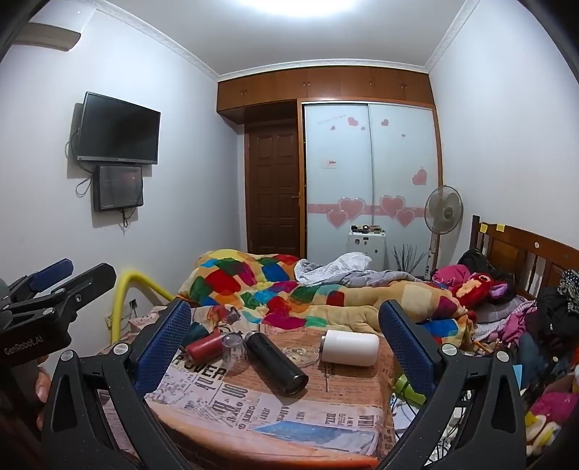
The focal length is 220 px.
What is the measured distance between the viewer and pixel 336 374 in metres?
0.455

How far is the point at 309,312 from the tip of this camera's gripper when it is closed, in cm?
82.8

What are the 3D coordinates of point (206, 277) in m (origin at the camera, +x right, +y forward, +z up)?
(-0.374, 1.044, -0.189)

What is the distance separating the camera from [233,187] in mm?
3008

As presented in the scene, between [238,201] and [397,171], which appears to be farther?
[238,201]

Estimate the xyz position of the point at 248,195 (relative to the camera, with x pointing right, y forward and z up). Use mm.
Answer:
(-492, 3149, 635)

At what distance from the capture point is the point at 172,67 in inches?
56.27

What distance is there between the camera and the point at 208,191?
239.4 centimetres

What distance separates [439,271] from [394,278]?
671 millimetres

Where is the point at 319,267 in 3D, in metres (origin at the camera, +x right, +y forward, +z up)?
(0.218, 1.316, -0.167)

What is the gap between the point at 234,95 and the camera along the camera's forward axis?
226.0cm

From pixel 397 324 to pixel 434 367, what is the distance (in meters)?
0.033

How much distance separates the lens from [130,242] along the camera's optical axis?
1.348 m

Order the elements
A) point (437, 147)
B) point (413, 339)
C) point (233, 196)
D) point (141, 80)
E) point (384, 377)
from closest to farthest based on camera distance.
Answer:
point (413, 339) → point (384, 377) → point (141, 80) → point (437, 147) → point (233, 196)

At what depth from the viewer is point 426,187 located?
1981 mm

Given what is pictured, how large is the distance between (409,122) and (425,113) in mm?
259

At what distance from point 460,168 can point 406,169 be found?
24.22 inches

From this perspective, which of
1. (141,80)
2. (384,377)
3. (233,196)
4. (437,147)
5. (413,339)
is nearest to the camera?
(413,339)

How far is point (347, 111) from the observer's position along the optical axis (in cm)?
205.3

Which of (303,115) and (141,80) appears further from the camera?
(303,115)

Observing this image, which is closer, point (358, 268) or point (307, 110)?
point (358, 268)

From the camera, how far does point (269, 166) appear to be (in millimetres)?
2995

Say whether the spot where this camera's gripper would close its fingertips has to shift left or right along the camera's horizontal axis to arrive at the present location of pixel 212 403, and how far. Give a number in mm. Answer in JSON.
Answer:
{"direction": "left", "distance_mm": 155}

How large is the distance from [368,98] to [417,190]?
3.679 feet

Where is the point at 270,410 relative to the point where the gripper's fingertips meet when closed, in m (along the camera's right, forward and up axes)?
(-0.027, 0.236, -0.319)

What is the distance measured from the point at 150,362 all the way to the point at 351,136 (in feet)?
8.050

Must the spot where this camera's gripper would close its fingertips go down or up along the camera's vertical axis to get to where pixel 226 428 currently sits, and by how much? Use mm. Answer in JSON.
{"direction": "down", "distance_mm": 337}
